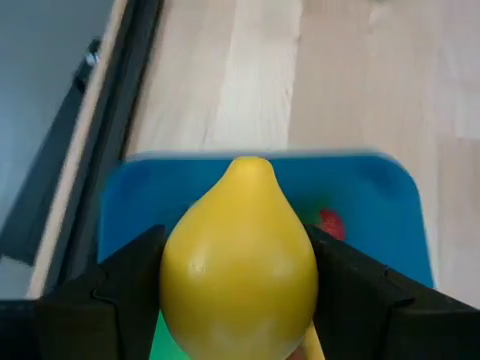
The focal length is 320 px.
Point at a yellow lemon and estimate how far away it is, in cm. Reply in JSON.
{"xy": [238, 261], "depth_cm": 7.5}
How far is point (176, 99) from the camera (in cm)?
21.6
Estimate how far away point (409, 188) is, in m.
0.128
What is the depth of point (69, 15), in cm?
127.3
